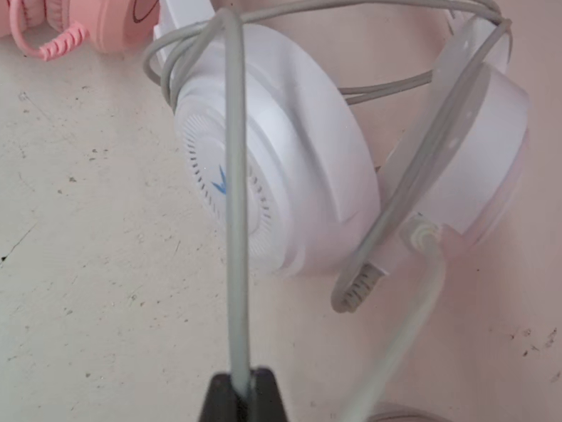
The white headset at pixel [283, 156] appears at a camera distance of 15.5 cm.
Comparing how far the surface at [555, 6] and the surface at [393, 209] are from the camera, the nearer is the surface at [393, 209].
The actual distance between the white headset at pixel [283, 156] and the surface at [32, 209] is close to 18.6 cm.
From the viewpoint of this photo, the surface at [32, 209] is 27.1 cm away.
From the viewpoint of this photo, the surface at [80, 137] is 28.2 cm away.
